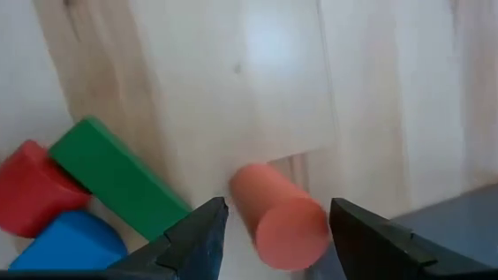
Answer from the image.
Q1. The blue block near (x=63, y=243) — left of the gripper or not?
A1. Yes.

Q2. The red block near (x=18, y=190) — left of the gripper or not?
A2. Yes.

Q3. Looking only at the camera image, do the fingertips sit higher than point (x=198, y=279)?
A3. Yes.

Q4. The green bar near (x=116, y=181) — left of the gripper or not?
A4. Yes.

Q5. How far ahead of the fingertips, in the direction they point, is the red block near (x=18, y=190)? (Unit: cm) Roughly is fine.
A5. 1

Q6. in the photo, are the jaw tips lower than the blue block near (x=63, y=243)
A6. No.

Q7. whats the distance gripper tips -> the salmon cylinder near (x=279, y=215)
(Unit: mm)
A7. 6

